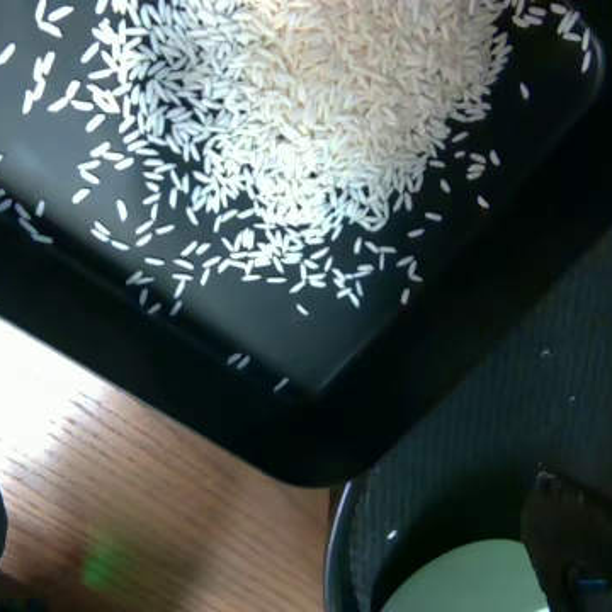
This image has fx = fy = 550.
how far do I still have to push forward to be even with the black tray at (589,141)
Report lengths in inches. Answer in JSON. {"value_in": 4.9}
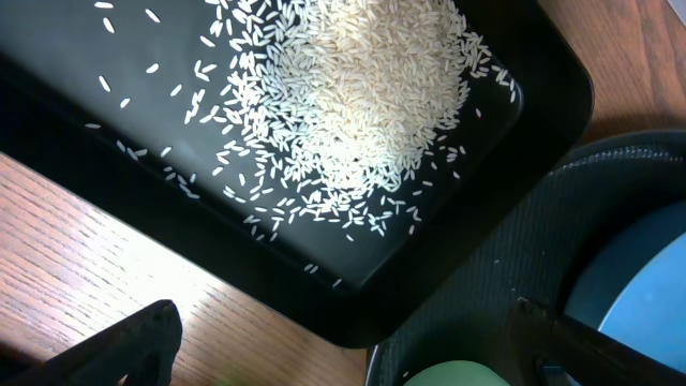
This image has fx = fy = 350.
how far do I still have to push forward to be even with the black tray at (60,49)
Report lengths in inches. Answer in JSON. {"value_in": 3.8}
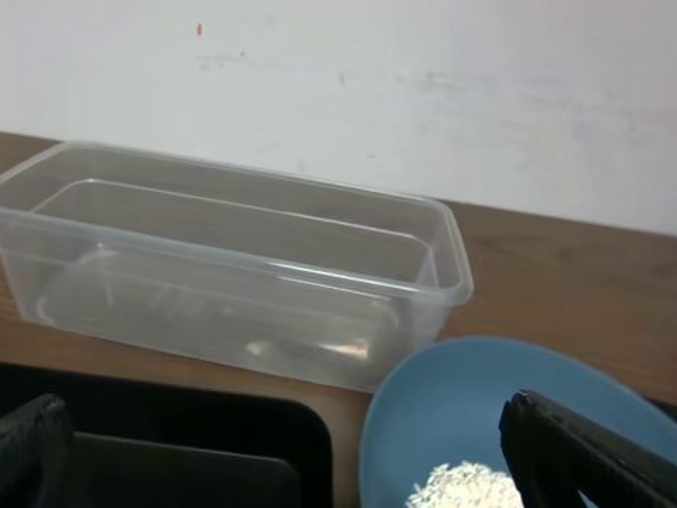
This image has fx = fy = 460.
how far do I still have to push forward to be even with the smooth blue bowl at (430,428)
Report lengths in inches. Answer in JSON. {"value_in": 4.7}
